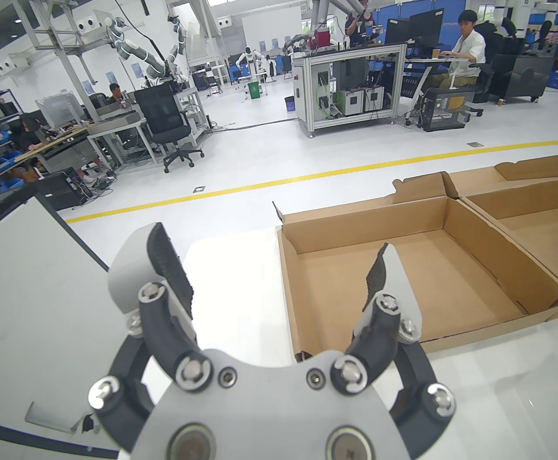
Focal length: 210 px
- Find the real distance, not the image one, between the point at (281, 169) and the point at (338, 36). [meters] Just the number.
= 2.898
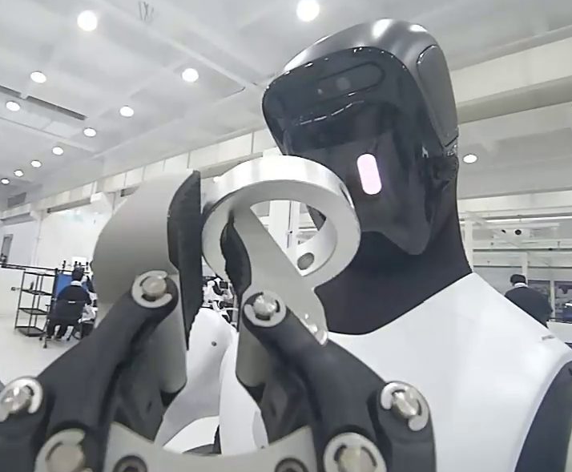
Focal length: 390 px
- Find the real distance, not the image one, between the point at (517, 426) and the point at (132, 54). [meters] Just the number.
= 6.147
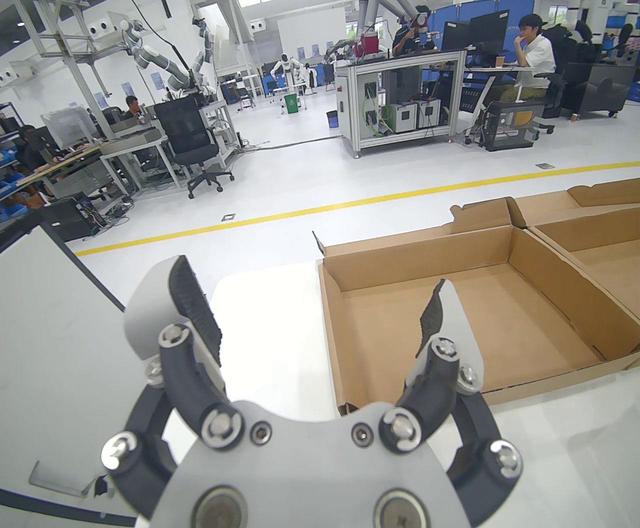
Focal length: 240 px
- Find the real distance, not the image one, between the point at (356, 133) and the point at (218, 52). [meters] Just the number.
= 4.633
